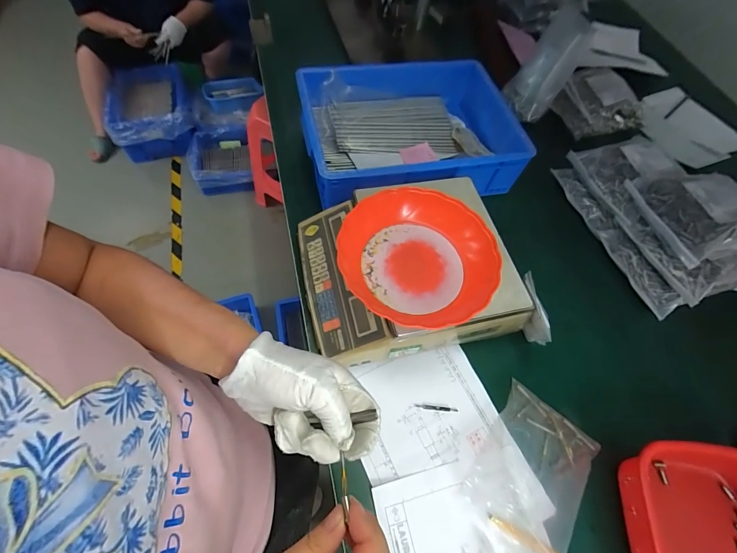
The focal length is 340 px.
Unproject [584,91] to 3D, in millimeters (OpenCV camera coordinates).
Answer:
(486, -415, 777)

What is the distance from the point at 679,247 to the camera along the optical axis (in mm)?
545

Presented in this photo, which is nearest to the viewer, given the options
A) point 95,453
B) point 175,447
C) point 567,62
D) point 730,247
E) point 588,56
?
point 95,453

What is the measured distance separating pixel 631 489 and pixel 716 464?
124 mm

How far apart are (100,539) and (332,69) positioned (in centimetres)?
72.9

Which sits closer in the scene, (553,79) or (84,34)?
(553,79)

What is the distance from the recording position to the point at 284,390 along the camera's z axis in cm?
23.3

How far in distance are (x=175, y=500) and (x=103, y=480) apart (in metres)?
0.085

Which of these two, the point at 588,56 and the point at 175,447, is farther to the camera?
the point at 588,56

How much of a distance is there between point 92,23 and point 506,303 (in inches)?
60.08

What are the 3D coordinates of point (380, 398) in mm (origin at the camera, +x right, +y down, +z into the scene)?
(18, 180, 510)

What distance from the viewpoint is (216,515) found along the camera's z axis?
0.918 ft

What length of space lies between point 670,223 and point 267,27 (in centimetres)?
89.9

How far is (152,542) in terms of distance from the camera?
0.200 metres

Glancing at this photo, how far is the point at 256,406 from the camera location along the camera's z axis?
25.6cm

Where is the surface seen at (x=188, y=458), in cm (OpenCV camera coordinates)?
(-13.4, 13.5, 25.6)

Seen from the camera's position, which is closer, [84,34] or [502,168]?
[502,168]

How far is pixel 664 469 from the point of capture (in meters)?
0.477

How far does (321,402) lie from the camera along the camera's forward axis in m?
0.236

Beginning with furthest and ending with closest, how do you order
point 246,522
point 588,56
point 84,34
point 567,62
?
point 84,34, point 588,56, point 567,62, point 246,522

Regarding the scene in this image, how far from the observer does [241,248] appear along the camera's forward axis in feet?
4.910

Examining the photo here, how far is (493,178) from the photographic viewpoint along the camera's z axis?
2.181ft

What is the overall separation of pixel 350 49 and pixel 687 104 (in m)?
0.831
